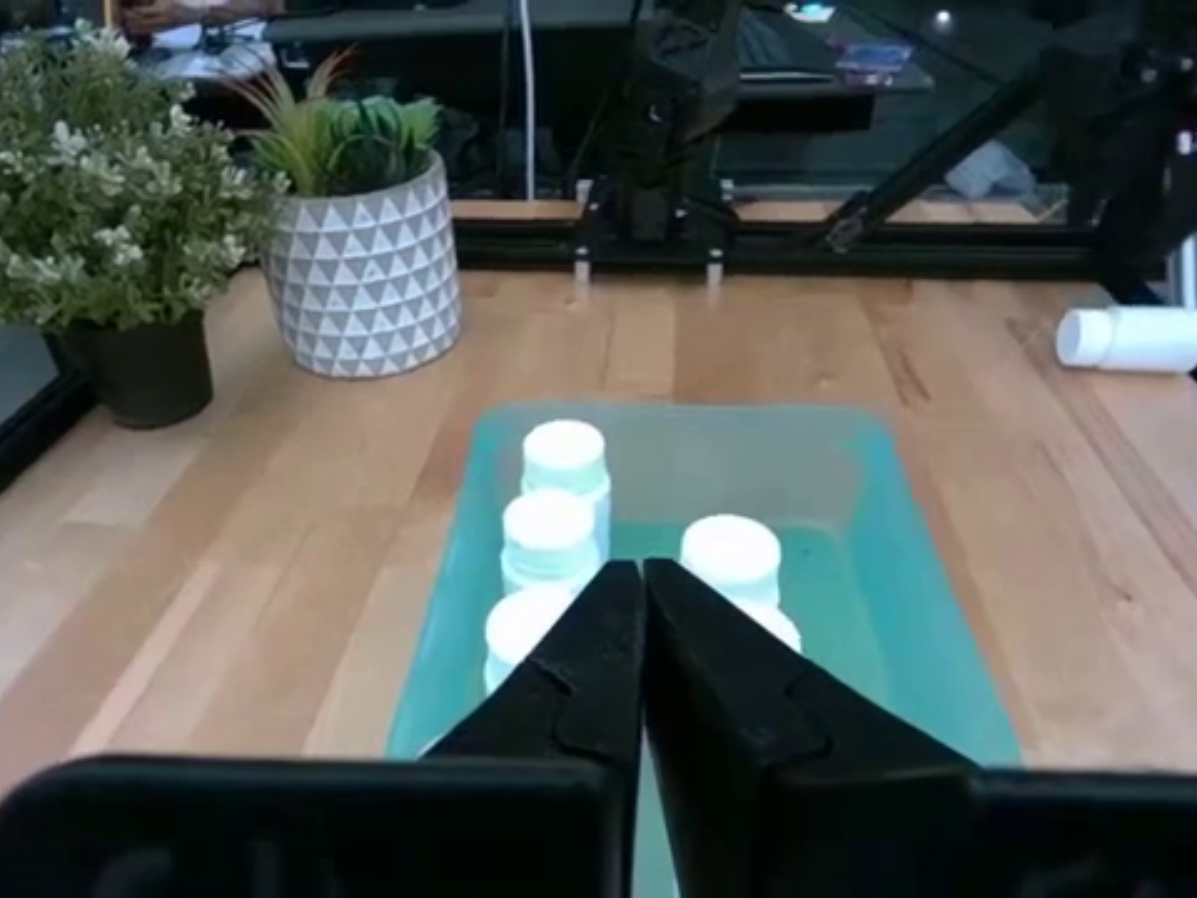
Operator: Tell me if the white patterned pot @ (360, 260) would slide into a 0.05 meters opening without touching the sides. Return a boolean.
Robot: False
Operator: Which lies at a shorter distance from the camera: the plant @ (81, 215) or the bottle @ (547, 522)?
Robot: bottle
